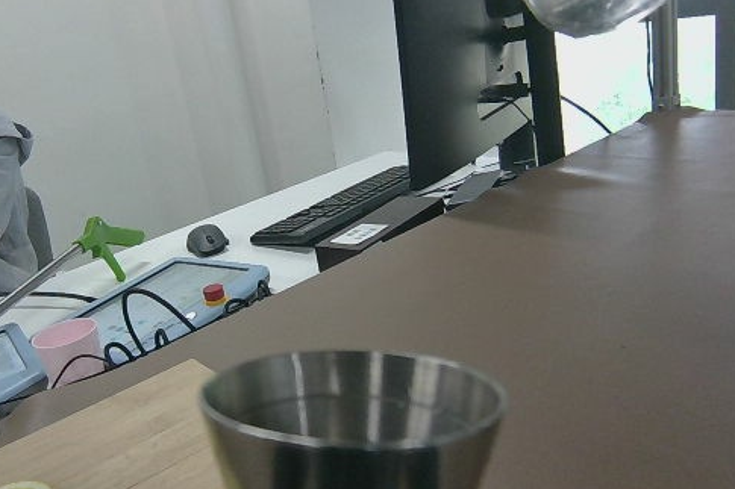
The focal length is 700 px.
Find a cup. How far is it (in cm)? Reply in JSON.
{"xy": [352, 454], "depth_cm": 8.5}
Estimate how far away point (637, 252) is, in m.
0.683
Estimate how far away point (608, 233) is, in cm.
74.1
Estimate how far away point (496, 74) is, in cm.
105.2
